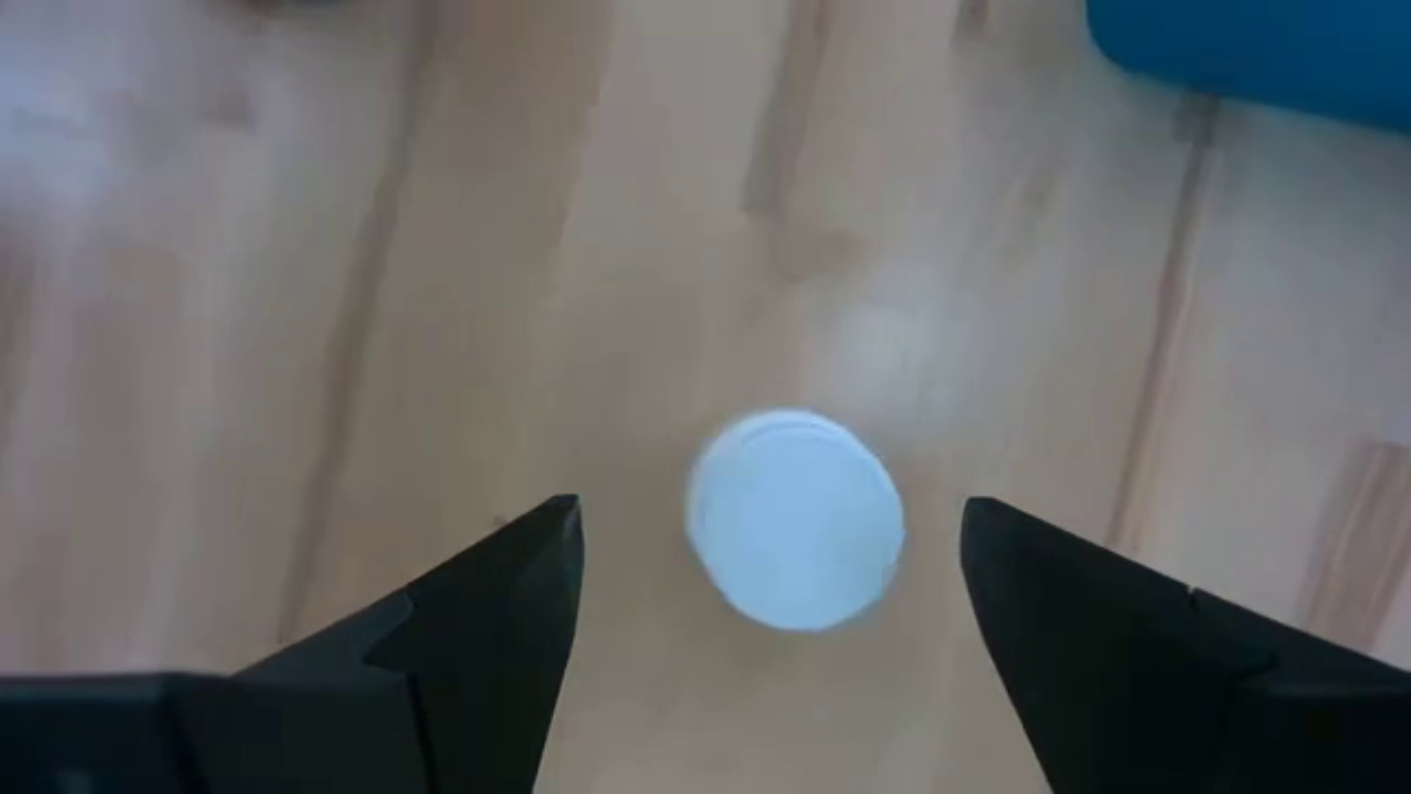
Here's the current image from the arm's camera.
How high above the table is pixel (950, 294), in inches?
0.0 in

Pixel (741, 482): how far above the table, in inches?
2.7 in

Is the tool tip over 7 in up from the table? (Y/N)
N

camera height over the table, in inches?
7.7 in

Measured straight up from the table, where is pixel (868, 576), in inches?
2.7 in

